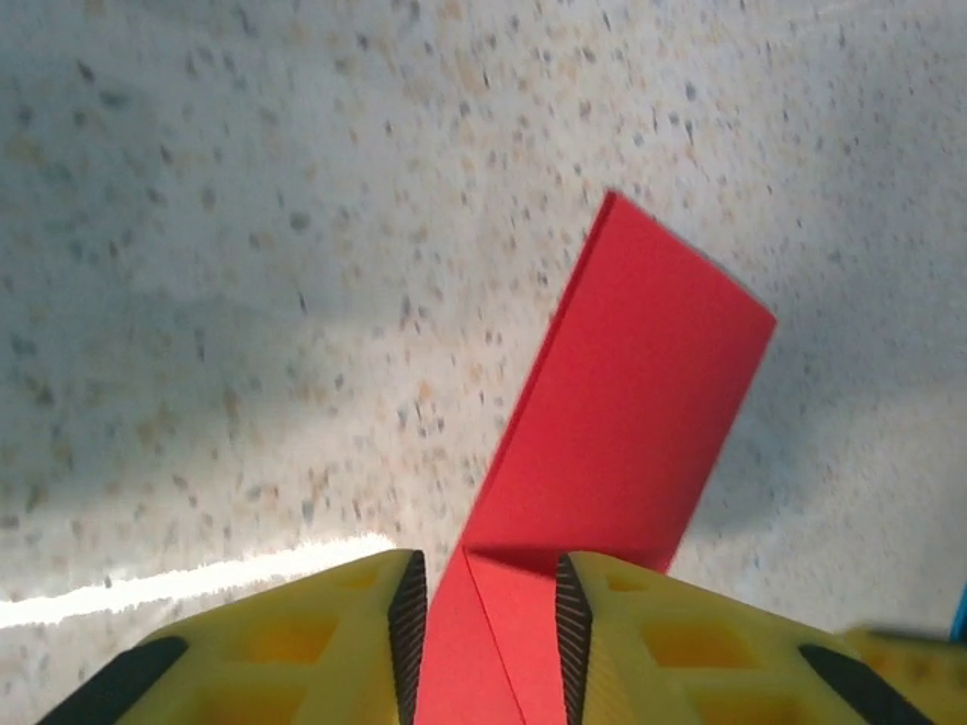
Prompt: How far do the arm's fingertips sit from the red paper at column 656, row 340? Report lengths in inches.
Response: 4.0

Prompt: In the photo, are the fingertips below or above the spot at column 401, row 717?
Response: above

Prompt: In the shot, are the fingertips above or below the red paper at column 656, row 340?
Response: below

